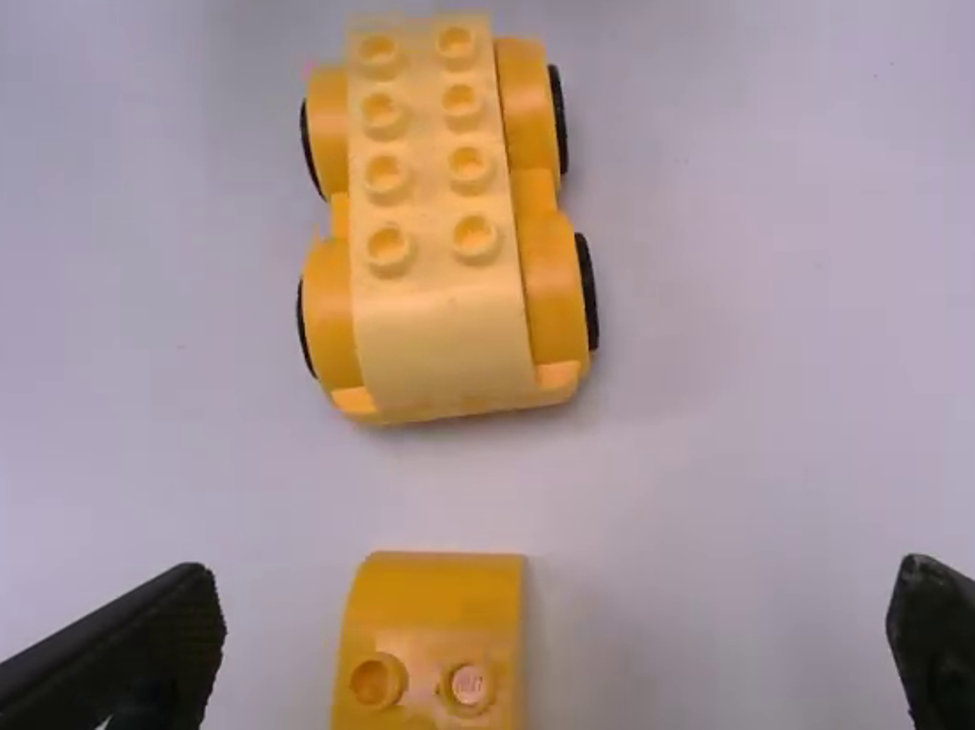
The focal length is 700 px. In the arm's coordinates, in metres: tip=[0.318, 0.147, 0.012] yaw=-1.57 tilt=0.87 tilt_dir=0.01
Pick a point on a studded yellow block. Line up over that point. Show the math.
Studded yellow block: pixel (429, 663)
Going straight down, the gripper lands at: (559, 617)
Offset right in the image ≈ -0.022 m
Offset up in the image ≈ -0.008 m
Image right, in the arm's axes = (cos(yaw), sin(yaw)) = (cos(-1.57), sin(-1.57)) = (0.001, -1.000)
Image up, in the arm's axes = (-sin(yaw), cos(yaw)) = (1.000, 0.001)
Move = offset right × image right + offset up × image up = -0.022 × (0.001, -1.000) + (-0.008) × (1.000, 0.001) = (-0.008, 0.022) m
New position = tip + move = (0.318, 0.147) + (-0.008, 0.022) = (0.310, 0.169) m
Distance to move = √((-0.008)² + 0.022²) = 0.023 m
Lined up to begin with (within 0.02 m)? 0.023 ≥ 0.02, so no
